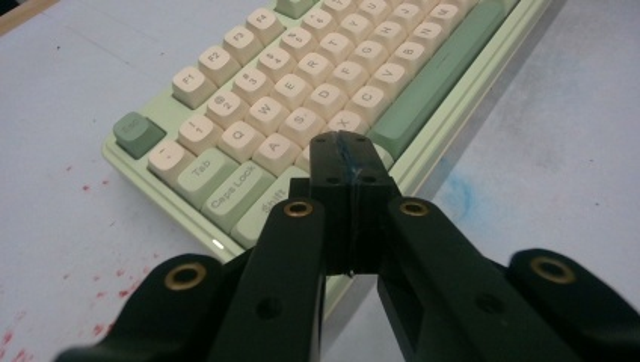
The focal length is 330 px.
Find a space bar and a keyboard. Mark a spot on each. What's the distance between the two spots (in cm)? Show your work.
Space bar: at (391, 133), depth ≈ 14.6 cm
Keyboard: at (376, 68), depth ≈ 17.2 cm
Difference in the image plane ≈ 3.8 cm
Depth difference = 17.2 - 14.6 = 2.6 cm
Total distance = √(difference in the image plane² + depth difference²) = √(3.8² + 2.6²) = 4.6 cm
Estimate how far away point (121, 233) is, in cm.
17.4
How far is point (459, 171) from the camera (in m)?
0.163
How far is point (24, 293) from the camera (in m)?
0.163
